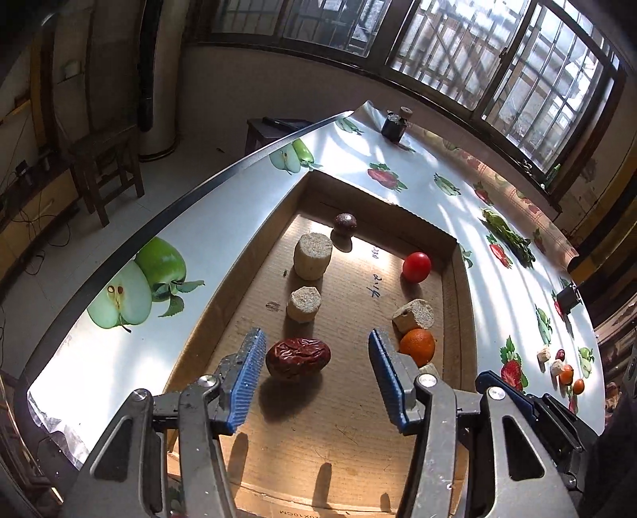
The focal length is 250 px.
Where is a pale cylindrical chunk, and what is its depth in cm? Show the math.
Location: (313, 252)
Opposite edges: (308, 280), (316, 233)
Apparent size = √((316 − 308)² + (280 − 233)²) = 48 px
Real size ≈ 4.0 cm
Depth = focal length × real size ÷ apparent size = 250 × 4.0 ÷ 48 = 20.8 cm
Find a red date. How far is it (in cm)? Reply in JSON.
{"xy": [293, 358], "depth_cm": 13.8}
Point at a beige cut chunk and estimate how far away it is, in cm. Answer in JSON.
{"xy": [417, 313], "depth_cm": 19.3}
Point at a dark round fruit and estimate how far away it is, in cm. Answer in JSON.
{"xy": [343, 222], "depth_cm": 24.4}
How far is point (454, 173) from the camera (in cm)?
55.6
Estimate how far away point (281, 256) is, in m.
0.22
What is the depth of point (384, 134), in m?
0.55
